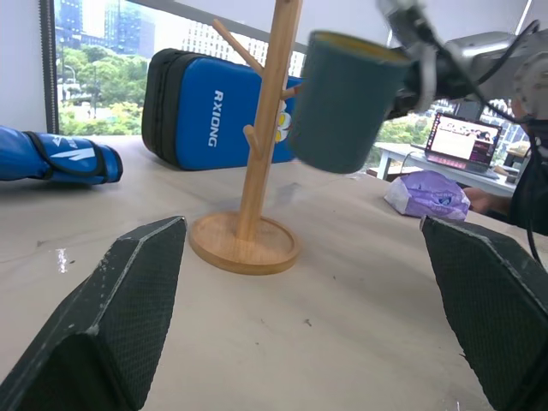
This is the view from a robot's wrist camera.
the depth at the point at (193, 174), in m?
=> Around 0.570 meters.
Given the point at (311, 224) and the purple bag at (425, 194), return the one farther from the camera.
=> The purple bag at (425, 194).
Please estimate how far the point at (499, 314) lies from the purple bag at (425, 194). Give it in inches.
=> Around 22.1 inches.
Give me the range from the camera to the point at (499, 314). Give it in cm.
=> Around 6.8 centimeters.
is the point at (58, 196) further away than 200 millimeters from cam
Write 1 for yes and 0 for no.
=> 1
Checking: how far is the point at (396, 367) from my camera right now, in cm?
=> Around 24.8 centimeters.
